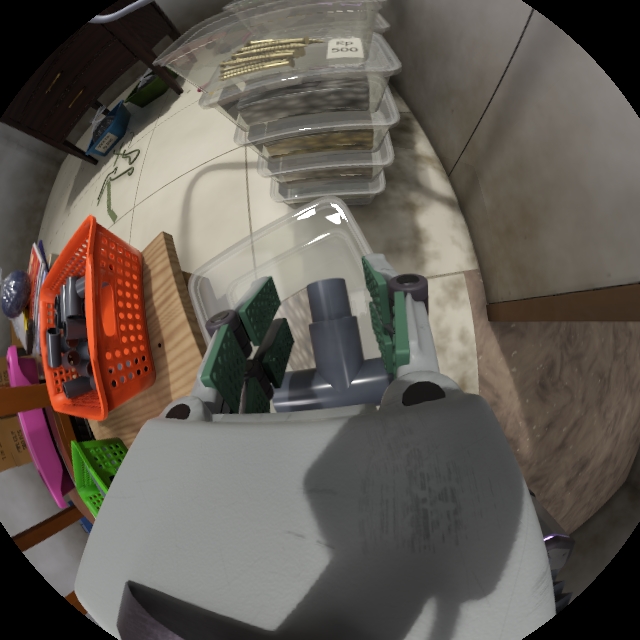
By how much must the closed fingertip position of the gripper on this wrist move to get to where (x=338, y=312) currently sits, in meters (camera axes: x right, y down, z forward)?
(0.011, -0.003, 0.037)

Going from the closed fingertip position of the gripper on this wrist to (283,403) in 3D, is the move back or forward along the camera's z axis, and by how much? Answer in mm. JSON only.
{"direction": "forward", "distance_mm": 39}

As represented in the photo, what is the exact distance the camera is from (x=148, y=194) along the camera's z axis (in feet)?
1.495

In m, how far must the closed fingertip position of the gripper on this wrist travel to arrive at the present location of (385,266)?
0.045

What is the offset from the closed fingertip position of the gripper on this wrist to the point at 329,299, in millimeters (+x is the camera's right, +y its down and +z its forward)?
(5, -12, 37)

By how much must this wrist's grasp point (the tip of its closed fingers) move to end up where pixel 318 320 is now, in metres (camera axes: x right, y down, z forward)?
(-0.003, 0.003, 0.041)

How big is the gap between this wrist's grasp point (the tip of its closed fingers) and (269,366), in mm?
42

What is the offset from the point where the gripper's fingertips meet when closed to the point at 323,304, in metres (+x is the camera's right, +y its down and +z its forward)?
(0.000, -0.009, 0.038)

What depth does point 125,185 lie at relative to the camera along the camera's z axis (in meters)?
0.485

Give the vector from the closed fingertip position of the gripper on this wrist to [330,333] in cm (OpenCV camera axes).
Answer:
(0.5, 1.2, 3.3)

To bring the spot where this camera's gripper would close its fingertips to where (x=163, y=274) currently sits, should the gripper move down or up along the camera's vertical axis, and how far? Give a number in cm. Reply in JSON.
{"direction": "up", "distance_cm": 5.4}

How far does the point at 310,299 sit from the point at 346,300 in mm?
28

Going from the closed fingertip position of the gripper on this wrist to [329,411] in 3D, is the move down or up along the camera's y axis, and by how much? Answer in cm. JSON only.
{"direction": "down", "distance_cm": 2.2}

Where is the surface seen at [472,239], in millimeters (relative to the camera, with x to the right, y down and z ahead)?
(274, -145, 328)

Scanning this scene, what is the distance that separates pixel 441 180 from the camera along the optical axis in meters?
0.338

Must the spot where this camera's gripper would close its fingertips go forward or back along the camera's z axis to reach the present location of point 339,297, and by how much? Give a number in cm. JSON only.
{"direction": "forward", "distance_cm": 3.9}

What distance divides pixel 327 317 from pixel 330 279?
2.8cm

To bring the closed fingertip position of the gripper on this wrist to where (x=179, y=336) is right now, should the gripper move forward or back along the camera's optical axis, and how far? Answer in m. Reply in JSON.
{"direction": "forward", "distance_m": 0.100}

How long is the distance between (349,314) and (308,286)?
0.038m

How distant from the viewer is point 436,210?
0.342m
